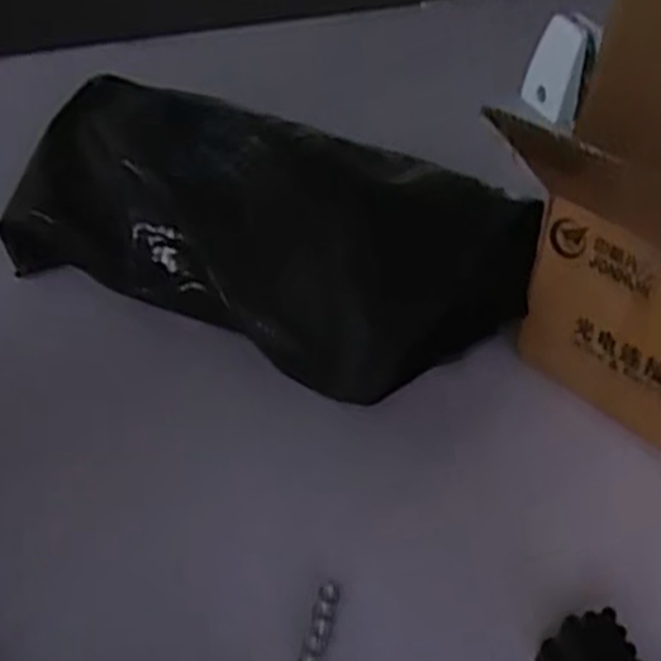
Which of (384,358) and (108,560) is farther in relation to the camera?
(384,358)

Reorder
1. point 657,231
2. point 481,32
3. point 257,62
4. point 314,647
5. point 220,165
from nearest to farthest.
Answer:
point 314,647 < point 657,231 < point 220,165 < point 257,62 < point 481,32

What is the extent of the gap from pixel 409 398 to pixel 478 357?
0.143ft

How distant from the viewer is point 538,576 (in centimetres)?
37.8

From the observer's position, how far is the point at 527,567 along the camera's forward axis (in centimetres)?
37.9

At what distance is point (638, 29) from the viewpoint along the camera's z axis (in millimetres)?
382

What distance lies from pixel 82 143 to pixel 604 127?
24.7 cm

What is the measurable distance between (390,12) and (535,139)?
45.9 cm

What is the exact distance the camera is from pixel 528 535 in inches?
15.36

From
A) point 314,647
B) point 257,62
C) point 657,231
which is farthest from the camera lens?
point 257,62

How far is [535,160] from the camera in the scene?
0.353 m

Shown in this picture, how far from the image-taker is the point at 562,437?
16.44 inches

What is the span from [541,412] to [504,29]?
21.59 inches

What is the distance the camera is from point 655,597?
0.380 m

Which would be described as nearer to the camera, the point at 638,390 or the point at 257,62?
the point at 638,390

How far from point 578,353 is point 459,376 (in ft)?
0.172

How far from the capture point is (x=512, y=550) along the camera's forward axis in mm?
384

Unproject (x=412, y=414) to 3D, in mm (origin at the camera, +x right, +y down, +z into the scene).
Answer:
(35, 37, 414)

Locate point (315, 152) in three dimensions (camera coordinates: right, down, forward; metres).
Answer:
(-0.007, -0.085, 0.460)

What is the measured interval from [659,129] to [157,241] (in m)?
0.238

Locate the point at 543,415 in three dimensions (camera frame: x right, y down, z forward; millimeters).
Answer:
(94, 38, 425)

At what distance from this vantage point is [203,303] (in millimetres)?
436

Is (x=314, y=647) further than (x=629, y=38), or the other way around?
(x=629, y=38)
